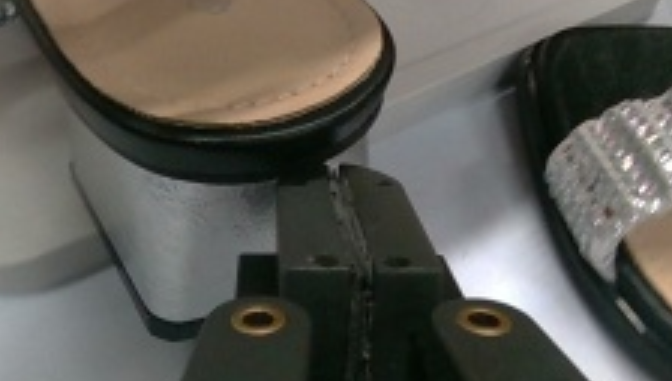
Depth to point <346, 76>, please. 4.0 inches
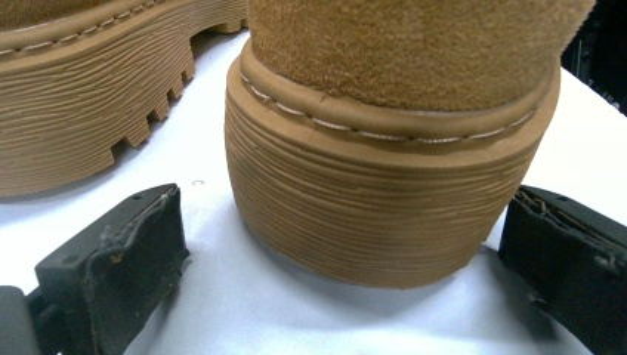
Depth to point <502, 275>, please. 3.6 inches
